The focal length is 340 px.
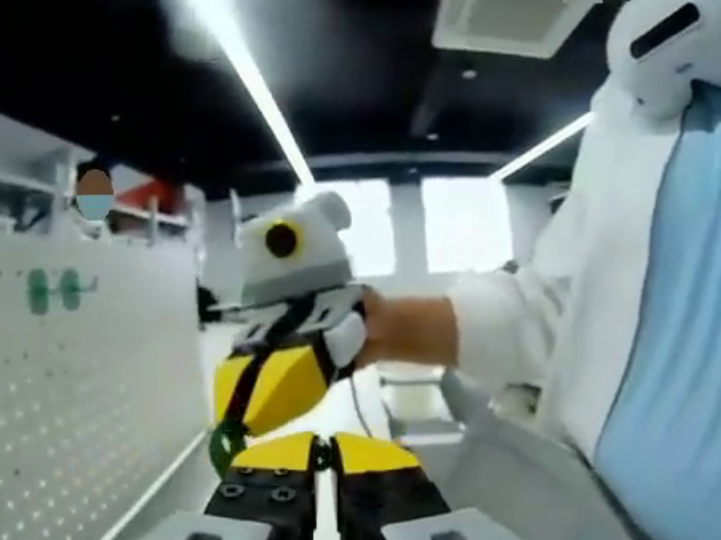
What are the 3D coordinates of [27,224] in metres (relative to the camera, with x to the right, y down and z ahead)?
(-2.792, -0.411, 1.830)

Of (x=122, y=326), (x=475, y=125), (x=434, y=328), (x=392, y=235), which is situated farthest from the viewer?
(x=392, y=235)

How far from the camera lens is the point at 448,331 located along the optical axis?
0.321 metres

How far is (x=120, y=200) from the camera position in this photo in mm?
3092

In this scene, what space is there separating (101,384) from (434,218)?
219.51 inches

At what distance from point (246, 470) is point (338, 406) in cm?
73.3

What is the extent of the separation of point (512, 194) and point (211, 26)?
5.542 meters

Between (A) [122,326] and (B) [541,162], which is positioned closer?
(A) [122,326]

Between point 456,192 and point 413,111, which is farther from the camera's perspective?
point 456,192

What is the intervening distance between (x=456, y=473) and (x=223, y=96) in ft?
11.565

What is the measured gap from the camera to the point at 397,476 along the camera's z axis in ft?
0.244

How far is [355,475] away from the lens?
0.077 metres

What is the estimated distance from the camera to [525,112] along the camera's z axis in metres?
3.358

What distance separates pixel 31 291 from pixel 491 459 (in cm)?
49.2

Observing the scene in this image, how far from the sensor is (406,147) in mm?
4643

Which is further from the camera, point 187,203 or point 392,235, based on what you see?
point 392,235

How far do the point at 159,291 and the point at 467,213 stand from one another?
569.0 centimetres

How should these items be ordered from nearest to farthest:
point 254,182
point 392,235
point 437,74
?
point 437,74
point 254,182
point 392,235

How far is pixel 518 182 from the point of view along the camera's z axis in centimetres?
573.1

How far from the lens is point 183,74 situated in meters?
2.345

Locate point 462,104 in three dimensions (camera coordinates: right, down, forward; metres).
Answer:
(1.164, -1.796, 3.313)

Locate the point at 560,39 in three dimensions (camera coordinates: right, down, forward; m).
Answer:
(1.427, -1.553, 1.625)

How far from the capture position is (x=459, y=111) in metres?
3.458
